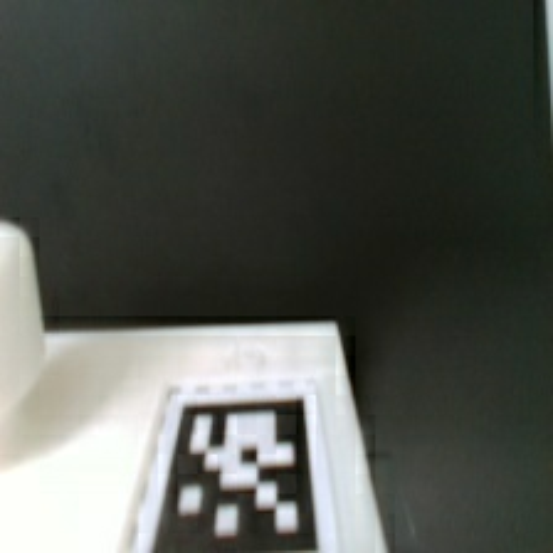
Looking at this photo, what's the depth of the surface at (196, 146)? Reply in plain English. -> Seen from the camera, the surface at (196, 146) lies at a depth of 85 mm.
how far apart the surface at (58, 109) and the surface at (509, 245)
Reply in plain English. -> Measured point to point, the surface at (58, 109) and the surface at (509, 245) are 102 mm apart.
Please tell me the depth of the surface at (482, 164) as seen from the camera. Reply in plain English. -> From the viewpoint of this photo, the surface at (482, 164) is 88 mm away.
distance camera the surface at (487, 359)
Reply in plain English. -> The camera is separated from the surface at (487, 359) by 95 mm.
distance from camera to the surface at (425, 213)? Reply in plain English. -> The picture puts the surface at (425, 213) at a depth of 89 mm.
In the actual world, the surface at (485, 324) is how far from the surface at (425, 213)? Reply in plain English. -> The direct distance between the surface at (485, 324) and the surface at (425, 213) works out to 22 mm.
